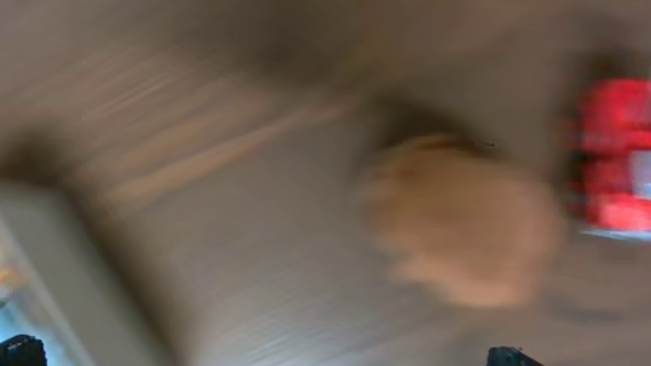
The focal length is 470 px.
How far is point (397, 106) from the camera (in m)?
0.34
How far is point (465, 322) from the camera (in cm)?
32.5
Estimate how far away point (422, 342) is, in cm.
32.7
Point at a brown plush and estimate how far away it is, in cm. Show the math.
Location: (463, 216)
Edges: (432, 283), (485, 156)
Apparent size = √((485 - 432)² + (283 - 156)²) = 138 px
Physical size ≈ 8.1 cm
Distance = focal length · physical size / apparent size = 470 · 8.1 / 138 = 27.6 cm
